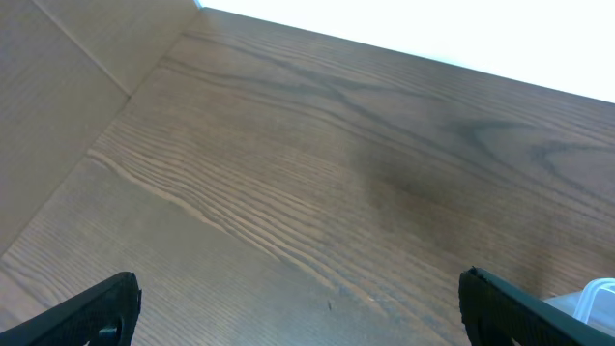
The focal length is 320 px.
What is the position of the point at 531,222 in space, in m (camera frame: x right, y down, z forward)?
(0.251, 0.056, 0.347)

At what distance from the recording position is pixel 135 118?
1.705 ft

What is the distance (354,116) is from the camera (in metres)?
0.45

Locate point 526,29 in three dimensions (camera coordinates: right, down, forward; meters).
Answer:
(0.256, -0.168, 0.362)

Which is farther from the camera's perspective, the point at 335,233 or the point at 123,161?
the point at 123,161

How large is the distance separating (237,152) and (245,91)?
0.360 ft

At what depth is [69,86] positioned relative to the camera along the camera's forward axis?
45.0 cm

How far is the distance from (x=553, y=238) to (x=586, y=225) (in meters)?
0.04

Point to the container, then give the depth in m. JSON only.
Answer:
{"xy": [596, 296], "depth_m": 0.225}

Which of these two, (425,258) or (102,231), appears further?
(102,231)

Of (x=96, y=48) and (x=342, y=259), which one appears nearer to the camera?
(x=342, y=259)

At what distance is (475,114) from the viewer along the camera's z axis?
0.41 m

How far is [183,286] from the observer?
38.8cm

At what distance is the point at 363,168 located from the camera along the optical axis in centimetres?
41.1

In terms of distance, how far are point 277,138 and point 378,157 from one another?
14.6cm

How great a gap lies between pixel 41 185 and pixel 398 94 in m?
0.55

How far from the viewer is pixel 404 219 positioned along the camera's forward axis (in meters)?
0.37

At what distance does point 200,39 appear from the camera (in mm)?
572
